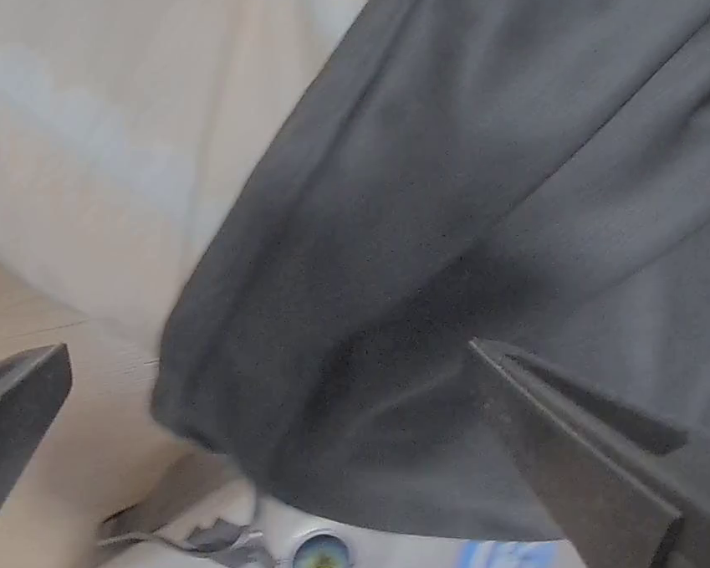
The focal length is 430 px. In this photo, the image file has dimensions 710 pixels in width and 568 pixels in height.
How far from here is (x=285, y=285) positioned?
124mm

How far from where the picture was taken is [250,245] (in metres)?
0.116

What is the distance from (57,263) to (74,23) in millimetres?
74

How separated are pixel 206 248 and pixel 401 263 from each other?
0.186 ft

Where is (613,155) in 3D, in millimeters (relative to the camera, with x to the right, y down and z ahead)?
(98, -41, 150)

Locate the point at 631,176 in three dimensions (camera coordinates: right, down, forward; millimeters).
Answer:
(107, -34, 153)

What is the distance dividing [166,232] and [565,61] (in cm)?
14.8

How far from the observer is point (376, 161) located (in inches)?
4.97

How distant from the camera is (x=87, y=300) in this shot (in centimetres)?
11.6

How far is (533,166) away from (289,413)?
0.109 m

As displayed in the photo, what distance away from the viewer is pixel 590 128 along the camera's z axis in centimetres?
14.5

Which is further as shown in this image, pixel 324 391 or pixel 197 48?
pixel 324 391

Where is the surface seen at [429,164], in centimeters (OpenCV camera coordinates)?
(2.3, -3.5, 12.9)

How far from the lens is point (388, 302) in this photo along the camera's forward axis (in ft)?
0.441

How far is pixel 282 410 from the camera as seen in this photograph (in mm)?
137

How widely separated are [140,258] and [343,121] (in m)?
0.072

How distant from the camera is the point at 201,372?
0.128 m

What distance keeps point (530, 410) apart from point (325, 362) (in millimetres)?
66

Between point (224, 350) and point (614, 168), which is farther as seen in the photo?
point (614, 168)

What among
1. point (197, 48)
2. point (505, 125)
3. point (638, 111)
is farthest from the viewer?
point (638, 111)

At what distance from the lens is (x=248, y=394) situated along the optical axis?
0.439 ft

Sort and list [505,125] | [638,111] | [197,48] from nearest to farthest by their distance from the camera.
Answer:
[197,48], [505,125], [638,111]
